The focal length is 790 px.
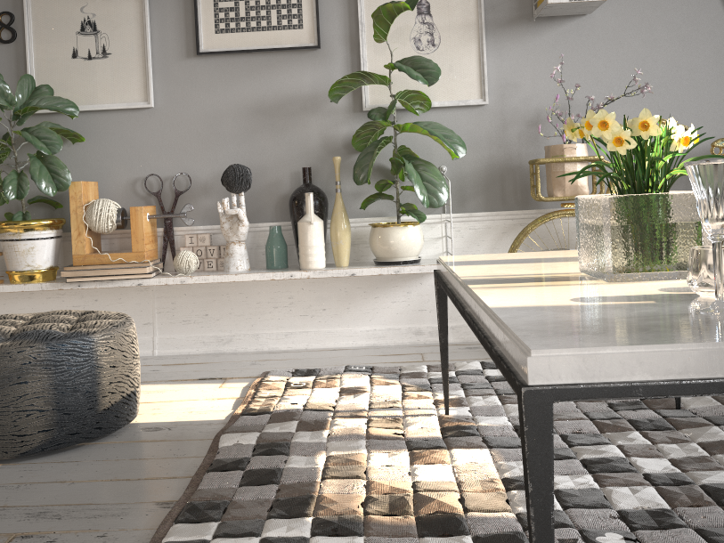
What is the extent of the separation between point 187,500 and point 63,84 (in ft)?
8.00

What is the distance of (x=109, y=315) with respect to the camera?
2657 mm

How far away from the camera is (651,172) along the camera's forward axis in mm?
1620

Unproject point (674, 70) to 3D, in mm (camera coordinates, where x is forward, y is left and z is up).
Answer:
(3576, -1437, 922)

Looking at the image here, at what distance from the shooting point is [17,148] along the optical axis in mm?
3417

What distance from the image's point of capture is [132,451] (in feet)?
7.60

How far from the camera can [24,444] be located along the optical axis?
2247 millimetres

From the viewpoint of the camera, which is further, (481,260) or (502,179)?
(502,179)

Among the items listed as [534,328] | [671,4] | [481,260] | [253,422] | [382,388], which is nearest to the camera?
[534,328]

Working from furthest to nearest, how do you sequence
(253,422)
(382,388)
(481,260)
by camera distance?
(382,388) → (253,422) → (481,260)

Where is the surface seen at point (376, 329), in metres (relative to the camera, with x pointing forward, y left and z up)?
(3.71, -0.07, -0.27)

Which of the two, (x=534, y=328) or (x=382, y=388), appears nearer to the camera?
(x=534, y=328)

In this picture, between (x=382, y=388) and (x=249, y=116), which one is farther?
(x=249, y=116)

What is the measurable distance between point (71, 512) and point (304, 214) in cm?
184

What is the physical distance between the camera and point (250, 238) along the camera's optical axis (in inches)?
145

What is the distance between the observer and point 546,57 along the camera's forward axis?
358 centimetres

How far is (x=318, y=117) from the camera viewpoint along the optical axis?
3627 millimetres

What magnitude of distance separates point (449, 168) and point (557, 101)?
57 centimetres

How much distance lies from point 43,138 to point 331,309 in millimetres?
1480

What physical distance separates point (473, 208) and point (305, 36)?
111 centimetres

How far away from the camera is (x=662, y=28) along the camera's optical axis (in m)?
3.56

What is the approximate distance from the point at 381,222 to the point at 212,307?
895 mm

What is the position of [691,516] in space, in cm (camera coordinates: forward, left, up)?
(168, -67, -50)
